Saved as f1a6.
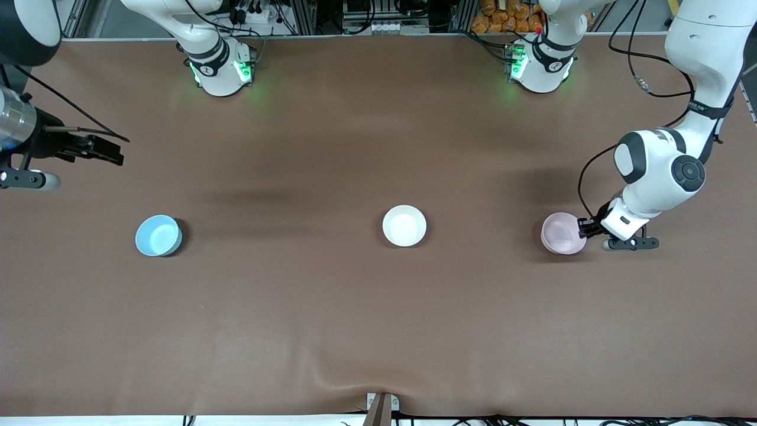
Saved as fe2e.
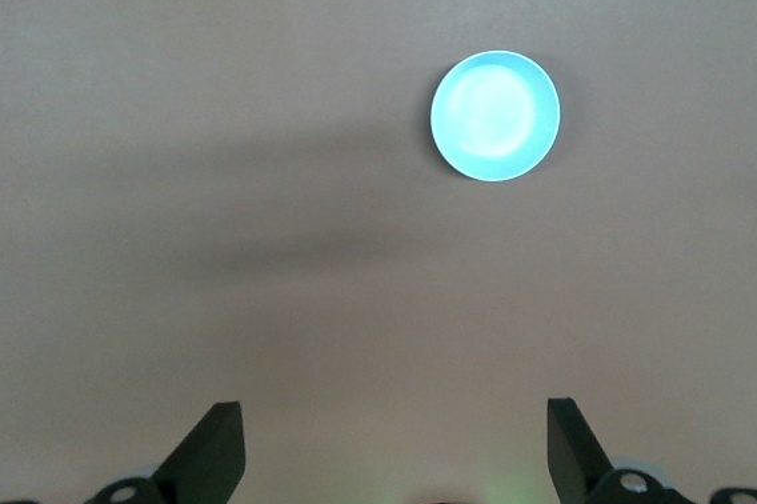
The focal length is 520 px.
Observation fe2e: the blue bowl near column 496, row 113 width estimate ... 4.9 inches
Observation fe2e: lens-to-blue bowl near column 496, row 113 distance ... 20.1 inches
